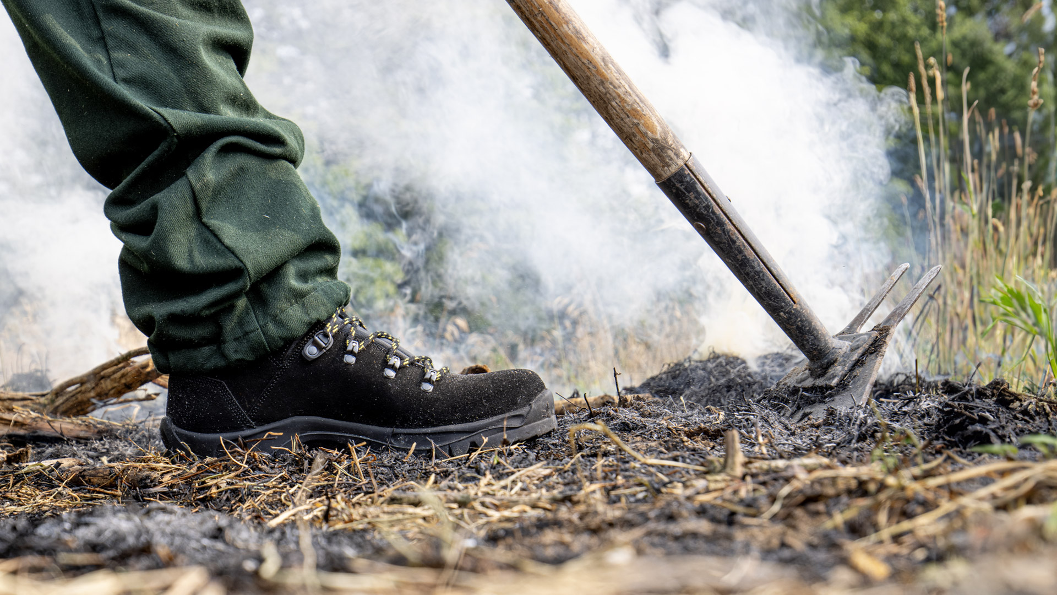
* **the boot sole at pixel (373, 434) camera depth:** 0.536 m
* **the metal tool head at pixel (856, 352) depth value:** 0.611 m
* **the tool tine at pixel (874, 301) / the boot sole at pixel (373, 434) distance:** 0.469 m
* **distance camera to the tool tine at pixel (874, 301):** 0.676 m
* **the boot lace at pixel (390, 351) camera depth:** 0.544 m
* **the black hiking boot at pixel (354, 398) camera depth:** 0.529 m
